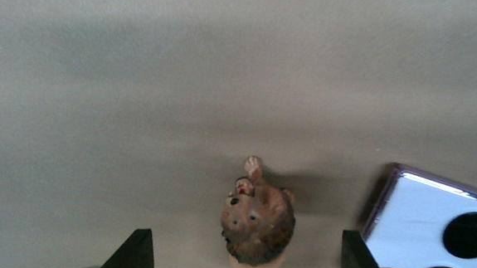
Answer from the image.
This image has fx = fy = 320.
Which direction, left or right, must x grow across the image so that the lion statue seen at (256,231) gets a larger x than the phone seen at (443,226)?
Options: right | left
left
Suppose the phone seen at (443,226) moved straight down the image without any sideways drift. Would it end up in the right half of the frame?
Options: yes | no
yes
